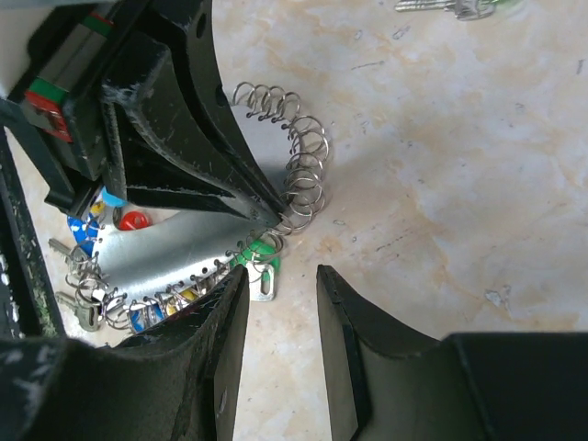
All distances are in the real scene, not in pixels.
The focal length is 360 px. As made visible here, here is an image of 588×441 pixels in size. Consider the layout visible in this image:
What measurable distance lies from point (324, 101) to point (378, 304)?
0.406 feet

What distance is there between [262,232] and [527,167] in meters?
0.145

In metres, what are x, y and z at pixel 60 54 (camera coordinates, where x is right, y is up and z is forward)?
(-0.058, 0.042, 0.088)

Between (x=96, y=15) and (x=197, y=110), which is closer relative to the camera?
(x=96, y=15)

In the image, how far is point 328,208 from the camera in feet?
0.686

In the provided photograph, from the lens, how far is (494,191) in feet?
0.586

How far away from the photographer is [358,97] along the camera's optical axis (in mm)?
212

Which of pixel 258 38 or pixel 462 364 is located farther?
pixel 258 38

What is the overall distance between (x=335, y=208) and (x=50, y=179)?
13.8 centimetres

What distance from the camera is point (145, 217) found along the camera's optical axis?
252 millimetres

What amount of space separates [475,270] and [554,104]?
3.55 inches

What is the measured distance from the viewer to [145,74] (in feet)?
0.315

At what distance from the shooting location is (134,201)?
0.577ft

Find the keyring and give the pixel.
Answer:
(156, 257)

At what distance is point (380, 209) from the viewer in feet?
0.650

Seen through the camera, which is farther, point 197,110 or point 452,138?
point 452,138

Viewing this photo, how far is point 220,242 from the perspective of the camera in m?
0.221

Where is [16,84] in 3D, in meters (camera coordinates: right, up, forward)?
(-0.069, 0.034, 0.088)

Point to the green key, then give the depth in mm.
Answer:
(262, 262), 218 mm
